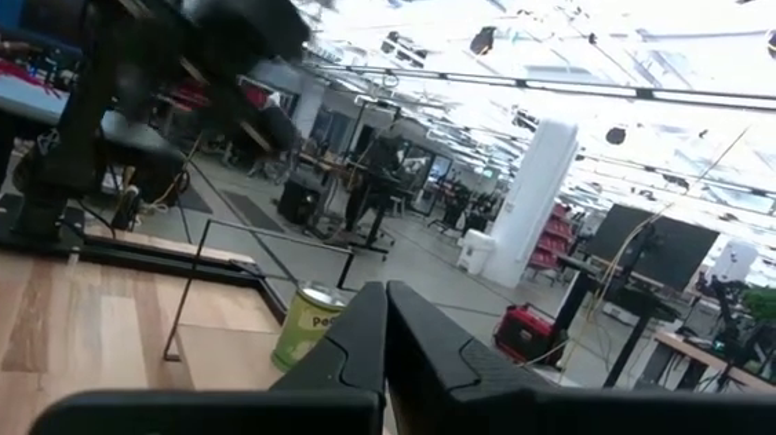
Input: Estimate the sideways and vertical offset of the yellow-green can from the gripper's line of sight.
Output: 3.7 cm to the left / 20.3 cm down
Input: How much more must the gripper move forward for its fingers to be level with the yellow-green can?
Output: 34.3 cm
